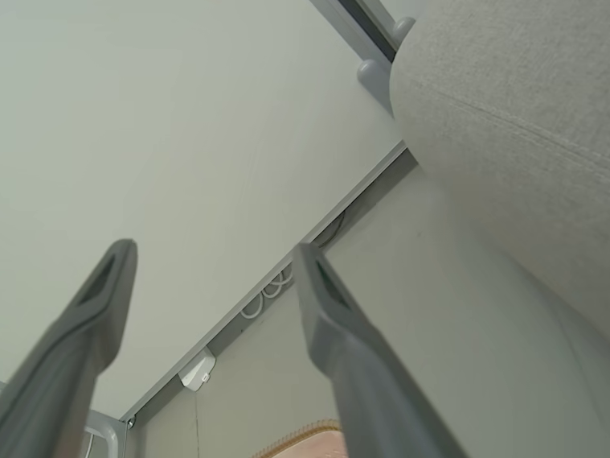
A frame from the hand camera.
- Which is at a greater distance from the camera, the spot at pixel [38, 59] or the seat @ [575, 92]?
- the spot at pixel [38, 59]
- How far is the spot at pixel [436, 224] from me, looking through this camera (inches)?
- ~28.0 in
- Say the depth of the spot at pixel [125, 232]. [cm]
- ~66.0 cm
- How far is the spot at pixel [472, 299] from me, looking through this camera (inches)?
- ~23.4 in
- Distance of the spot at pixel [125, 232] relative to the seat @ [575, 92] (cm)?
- ~63.1 cm
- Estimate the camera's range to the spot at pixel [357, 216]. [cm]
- ~85.6 cm
